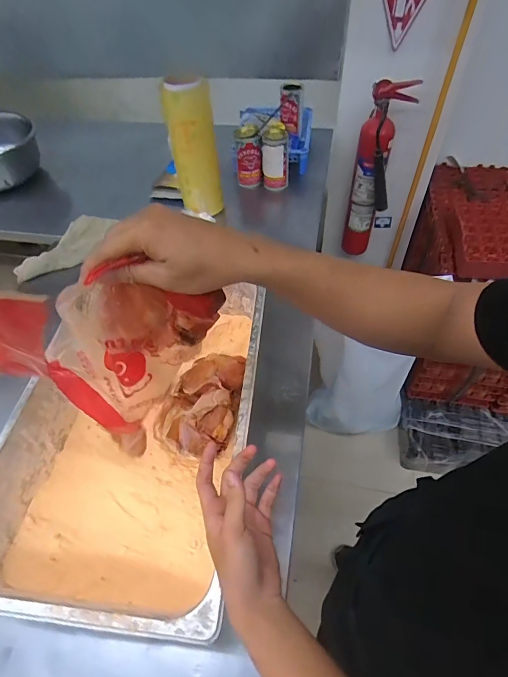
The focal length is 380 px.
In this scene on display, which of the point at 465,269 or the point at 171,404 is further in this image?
the point at 465,269

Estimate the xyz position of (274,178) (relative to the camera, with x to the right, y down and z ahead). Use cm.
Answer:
(5.8, -46.0, 108.5)

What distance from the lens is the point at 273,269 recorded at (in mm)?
333

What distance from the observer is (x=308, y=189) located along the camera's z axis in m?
1.14

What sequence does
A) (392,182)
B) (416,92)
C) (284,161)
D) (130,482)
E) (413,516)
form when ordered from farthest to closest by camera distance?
(392,182)
(416,92)
(284,161)
(130,482)
(413,516)

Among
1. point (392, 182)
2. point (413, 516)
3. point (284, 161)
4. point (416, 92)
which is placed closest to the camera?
point (413, 516)

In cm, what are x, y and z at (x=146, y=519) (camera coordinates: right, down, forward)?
(-15.5, 26.1, 54.5)

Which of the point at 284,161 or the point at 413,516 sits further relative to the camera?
the point at 284,161

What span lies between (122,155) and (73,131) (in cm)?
16.1

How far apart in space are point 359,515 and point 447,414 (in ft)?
1.69

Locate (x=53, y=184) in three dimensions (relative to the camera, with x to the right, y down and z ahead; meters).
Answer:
(-0.667, -0.513, 1.257)

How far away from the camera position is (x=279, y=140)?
3.373 feet

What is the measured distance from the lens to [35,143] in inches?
47.17

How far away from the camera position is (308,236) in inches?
51.23

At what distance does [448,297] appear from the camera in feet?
1.19

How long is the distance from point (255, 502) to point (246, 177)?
0.92 metres

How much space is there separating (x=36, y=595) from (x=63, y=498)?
12.6cm

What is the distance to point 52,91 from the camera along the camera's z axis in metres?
1.13

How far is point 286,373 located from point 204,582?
0.37 meters

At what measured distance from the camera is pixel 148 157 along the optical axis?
1.20 m

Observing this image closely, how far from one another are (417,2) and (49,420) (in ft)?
4.24

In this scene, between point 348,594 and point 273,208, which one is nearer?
point 348,594

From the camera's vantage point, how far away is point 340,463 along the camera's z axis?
151.7 centimetres
